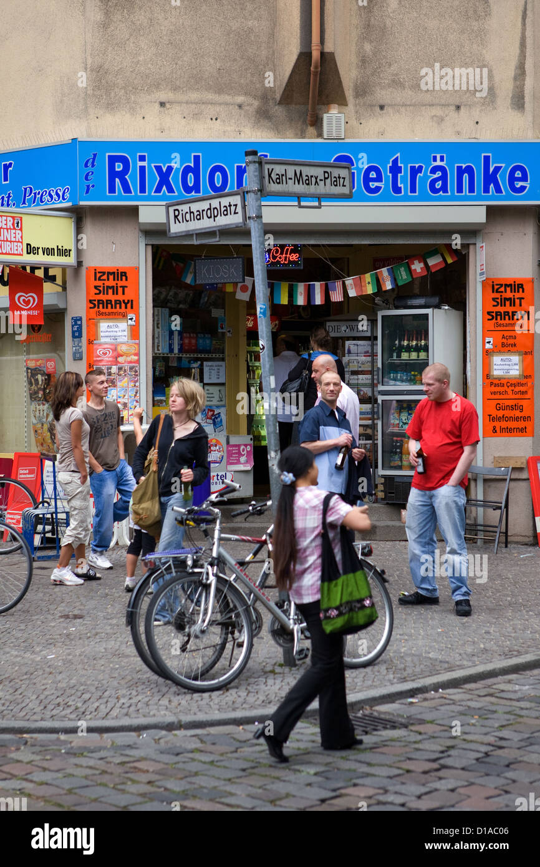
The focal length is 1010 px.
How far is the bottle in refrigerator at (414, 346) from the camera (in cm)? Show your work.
Edges: (414, 329), (413, 359)
Physical span ≈ 37.1 cm
Span in the image = √((414 − 413)² + (359 − 329)²) = 30 px
Depth = focal length × physical span ÷ span in the image = 1010 × 37.1 ÷ 30 = 1249.0 cm
